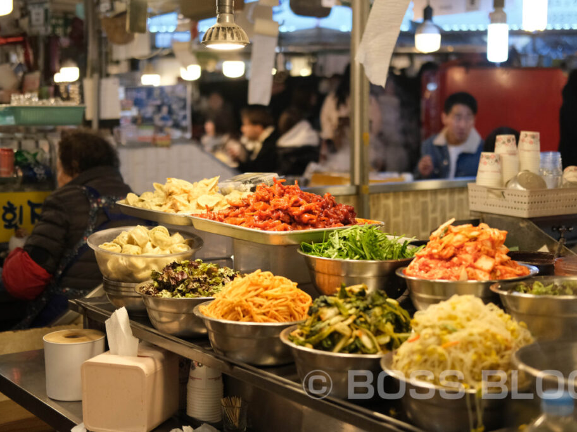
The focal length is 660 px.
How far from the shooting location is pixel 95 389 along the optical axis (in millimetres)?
2445

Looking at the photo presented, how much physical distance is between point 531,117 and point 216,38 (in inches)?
199

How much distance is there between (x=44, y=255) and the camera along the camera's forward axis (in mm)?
4015

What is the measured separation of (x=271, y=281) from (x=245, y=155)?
530 cm

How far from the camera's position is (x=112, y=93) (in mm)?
5147

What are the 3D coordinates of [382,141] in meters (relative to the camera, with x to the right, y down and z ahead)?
(1.13, -0.90, 7.96)

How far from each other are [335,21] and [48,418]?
5.22 m

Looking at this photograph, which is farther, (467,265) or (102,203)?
(102,203)

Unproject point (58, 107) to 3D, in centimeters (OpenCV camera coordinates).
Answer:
(-165, -78, 472)

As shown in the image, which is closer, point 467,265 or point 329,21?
point 467,265

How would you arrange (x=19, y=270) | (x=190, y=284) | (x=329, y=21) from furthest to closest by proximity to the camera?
(x=329, y=21) > (x=19, y=270) > (x=190, y=284)

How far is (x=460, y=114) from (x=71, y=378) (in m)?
5.41

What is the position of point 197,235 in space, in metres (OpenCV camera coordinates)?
(-0.44, 0.10, 3.19)

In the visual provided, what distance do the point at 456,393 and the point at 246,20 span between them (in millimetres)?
4175

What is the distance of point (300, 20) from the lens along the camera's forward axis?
279 inches

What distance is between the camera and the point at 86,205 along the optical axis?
4.07m

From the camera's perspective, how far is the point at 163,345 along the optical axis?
2.43m

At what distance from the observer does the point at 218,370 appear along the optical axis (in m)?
2.28

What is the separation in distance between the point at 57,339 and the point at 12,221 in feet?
6.59

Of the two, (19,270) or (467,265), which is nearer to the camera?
(467,265)

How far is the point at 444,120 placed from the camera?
7.19m

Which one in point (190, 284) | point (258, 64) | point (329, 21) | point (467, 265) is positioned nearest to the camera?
point (467, 265)

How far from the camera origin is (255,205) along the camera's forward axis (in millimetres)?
2712
